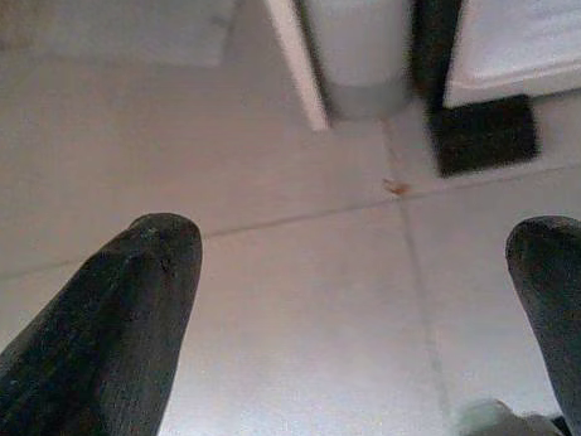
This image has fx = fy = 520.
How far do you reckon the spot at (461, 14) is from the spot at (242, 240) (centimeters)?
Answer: Taking depth into account, the spot at (461, 14) and the spot at (242, 240) are 33.4 centimetres apart.
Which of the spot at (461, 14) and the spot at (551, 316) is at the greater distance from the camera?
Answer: Seen from the camera, of the spot at (461, 14) and the spot at (551, 316) the further one is the spot at (461, 14).
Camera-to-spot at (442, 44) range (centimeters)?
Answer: From the lens, the spot at (442, 44) is about 44.5 centimetres away.
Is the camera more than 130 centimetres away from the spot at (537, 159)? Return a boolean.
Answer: False
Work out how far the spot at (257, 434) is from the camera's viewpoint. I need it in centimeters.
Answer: The spot at (257, 434) sits 54.3 centimetres from the camera.
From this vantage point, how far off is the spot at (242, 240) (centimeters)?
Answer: The camera sees the spot at (242, 240) at a depth of 59.9 centimetres.
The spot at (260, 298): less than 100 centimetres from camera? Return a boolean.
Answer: True
